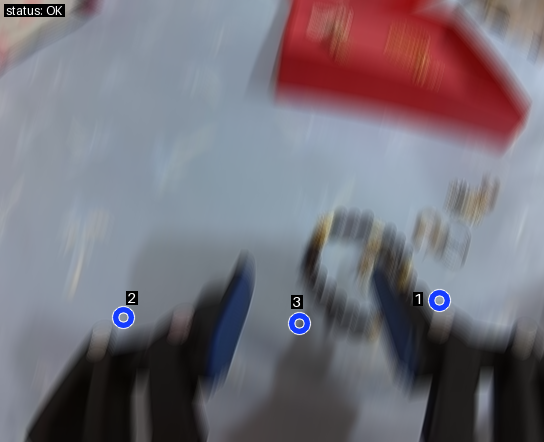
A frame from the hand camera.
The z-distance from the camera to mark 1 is 147 millimeters.
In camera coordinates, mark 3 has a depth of 139 millimeters.
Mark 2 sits 133 millimeters from the camera.
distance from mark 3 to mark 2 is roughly 91 millimeters
